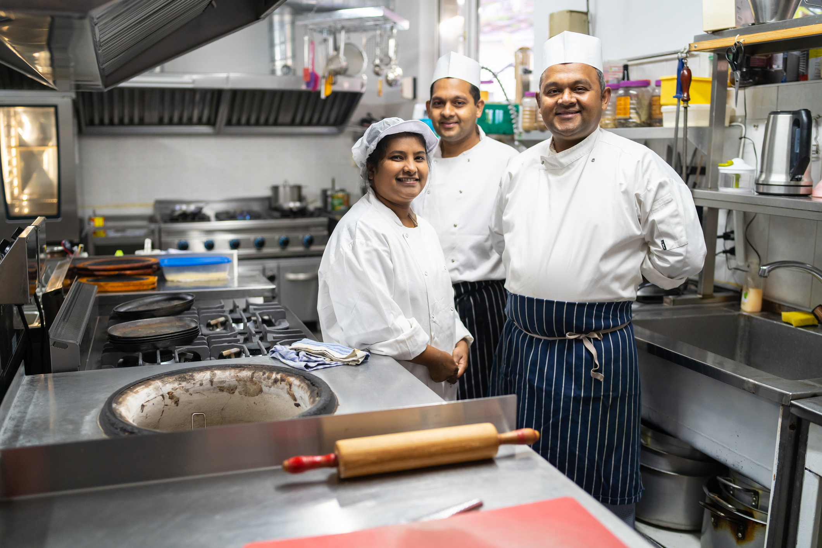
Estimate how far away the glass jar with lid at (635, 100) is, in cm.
275.8
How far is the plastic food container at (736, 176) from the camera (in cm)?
240.4
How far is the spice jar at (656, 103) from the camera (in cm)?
274.4
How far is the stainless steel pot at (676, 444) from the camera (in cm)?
232.8
